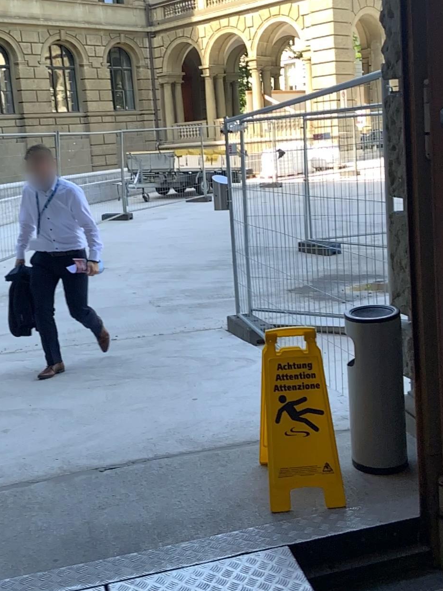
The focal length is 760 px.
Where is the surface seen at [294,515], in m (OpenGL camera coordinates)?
(0.26, -0.78, -2.79)

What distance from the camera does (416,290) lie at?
253 centimetres

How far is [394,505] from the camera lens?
2.84 meters

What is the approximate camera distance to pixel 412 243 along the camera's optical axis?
249 centimetres

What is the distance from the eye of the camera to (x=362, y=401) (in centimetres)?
306

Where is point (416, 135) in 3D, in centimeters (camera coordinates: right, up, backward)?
(62, 50, -239)

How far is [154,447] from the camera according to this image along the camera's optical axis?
3519 millimetres

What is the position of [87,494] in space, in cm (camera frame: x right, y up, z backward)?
(-53, -78, -306)

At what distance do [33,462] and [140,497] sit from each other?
27.4 inches

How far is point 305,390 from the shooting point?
2929 millimetres

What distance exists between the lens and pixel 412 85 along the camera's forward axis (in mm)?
2379

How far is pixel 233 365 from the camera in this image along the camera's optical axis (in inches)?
198

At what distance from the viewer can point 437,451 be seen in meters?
2.60
